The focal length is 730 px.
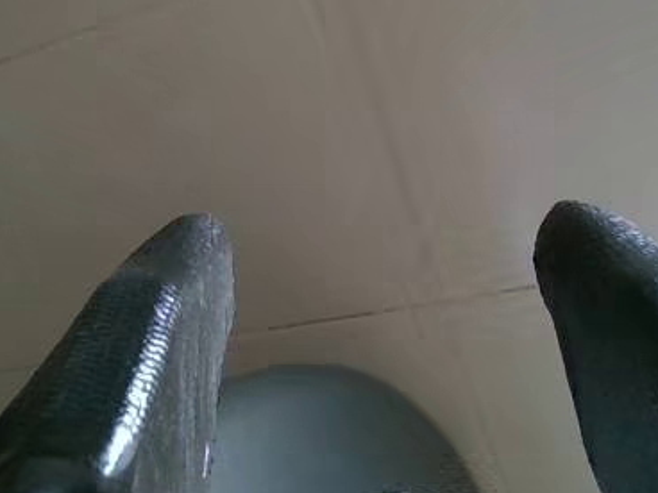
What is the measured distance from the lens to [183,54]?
1.206 ft

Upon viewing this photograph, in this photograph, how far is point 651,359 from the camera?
7.0 cm

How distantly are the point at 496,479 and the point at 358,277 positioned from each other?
168mm

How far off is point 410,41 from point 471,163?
0.069 m

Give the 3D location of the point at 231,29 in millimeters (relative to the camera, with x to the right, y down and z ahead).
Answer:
(-49, -108, 353)

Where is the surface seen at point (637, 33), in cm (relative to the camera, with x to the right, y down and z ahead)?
(13.4, -9.3, 30.9)

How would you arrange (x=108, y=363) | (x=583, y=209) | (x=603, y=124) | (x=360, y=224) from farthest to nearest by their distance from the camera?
(x=360, y=224) > (x=603, y=124) > (x=583, y=209) > (x=108, y=363)

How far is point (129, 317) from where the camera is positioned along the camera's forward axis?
0.231 feet

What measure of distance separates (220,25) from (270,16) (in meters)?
0.027

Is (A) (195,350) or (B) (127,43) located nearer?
(A) (195,350)

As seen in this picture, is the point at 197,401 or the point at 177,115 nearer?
the point at 197,401

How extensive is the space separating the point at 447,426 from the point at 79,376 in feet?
1.363

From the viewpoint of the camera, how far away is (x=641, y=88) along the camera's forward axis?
32.2cm

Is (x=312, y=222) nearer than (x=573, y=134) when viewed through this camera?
No

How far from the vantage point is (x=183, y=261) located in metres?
0.079

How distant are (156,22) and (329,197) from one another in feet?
0.420

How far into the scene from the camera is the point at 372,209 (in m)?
0.390

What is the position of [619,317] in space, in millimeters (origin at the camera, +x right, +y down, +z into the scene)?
(30, 7, 76)

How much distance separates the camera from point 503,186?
0.364 metres

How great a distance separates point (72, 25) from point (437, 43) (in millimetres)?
193

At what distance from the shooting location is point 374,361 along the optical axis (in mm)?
444

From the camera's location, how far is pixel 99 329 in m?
0.069

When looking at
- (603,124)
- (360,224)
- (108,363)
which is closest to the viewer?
(108,363)
